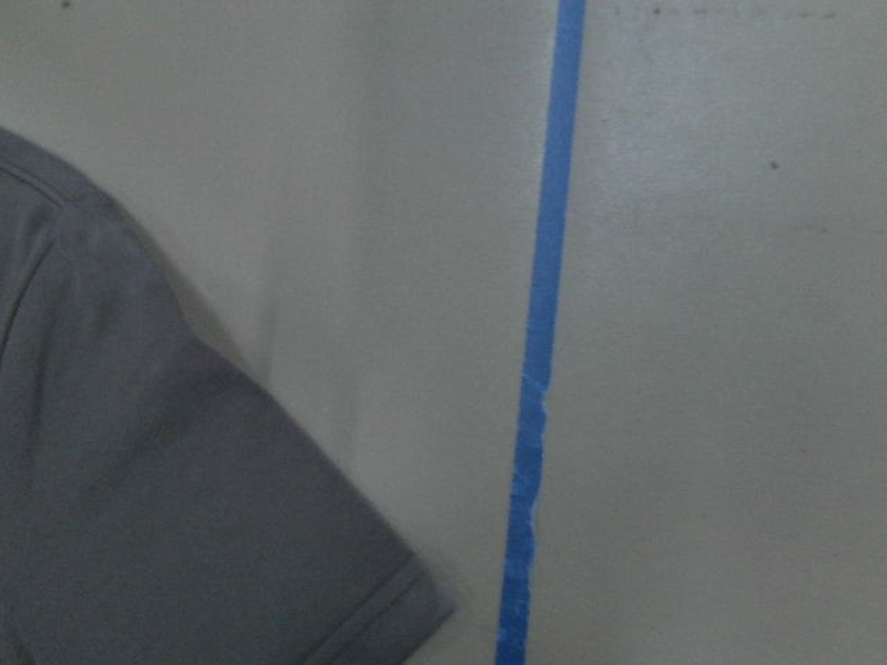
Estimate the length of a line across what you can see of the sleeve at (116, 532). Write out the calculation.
True span ≈ 13.0 cm
Endpoints: (9, 623), (272, 400)
Span in pixels = sqrt((272 - 9)^2 + (623 - 400)^2) = 345 px
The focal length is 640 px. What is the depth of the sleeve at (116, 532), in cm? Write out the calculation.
Depth = focal length * true span / span in pixels = 640 * 13.0 / 345 = 24.1 cm
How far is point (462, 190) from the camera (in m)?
0.239
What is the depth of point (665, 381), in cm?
21.9
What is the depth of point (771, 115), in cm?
22.8
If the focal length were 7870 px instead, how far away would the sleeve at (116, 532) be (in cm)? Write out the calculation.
Depth = focal length * true span / span in pixels = 7870 * 13.0 / 345 = 296.6 cm
